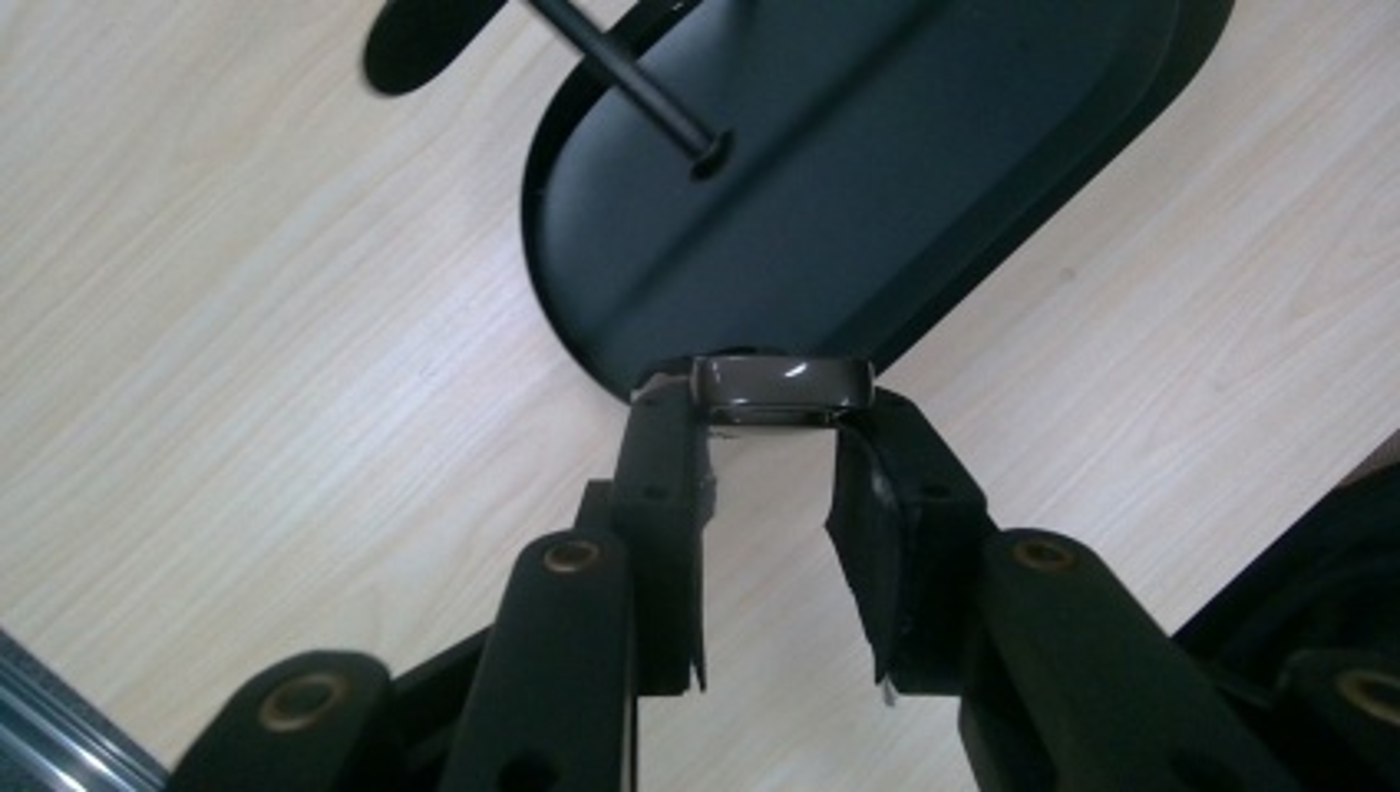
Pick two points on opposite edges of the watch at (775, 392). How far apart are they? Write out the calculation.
Actual size ≈ 2.4 cm
Edges: (695, 392), (873, 392)
Size in pixels = 873 − 695 = 178 px
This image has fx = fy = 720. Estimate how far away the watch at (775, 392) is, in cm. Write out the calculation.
Distance = focal length × actual size / size in pixels = 720 × 2.4 / 178 = 9.7 cm
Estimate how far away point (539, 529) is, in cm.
28.7
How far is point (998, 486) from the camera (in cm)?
29.7
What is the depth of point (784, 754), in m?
0.30
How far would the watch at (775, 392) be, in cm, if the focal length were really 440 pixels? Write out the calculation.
Distance = focal length × actual size / size in pixels = 440 × 2.4 / 178 = 5.9 cm
